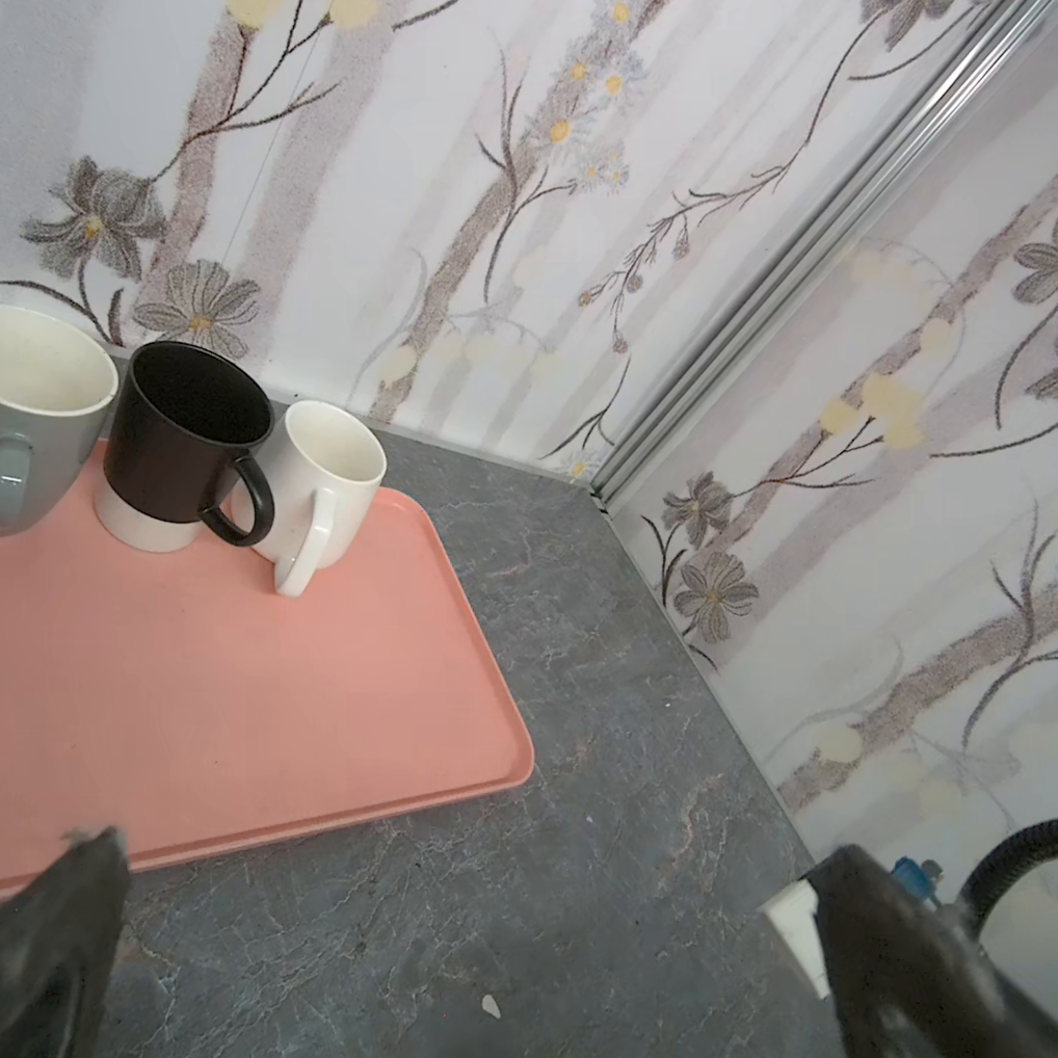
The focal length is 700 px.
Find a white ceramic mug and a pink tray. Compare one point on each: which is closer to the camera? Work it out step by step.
White ceramic mug: pixel (303, 473), depth ≈ 46.4 cm
Pink tray: pixel (109, 685), depth ≈ 37.4 cm
Compare the depths: 37.4 < 46.4
Answer: pink tray
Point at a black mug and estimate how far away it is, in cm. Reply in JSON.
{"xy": [200, 460], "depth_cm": 40.1}
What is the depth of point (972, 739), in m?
0.657
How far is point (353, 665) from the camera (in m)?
0.484
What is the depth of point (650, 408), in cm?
96.1
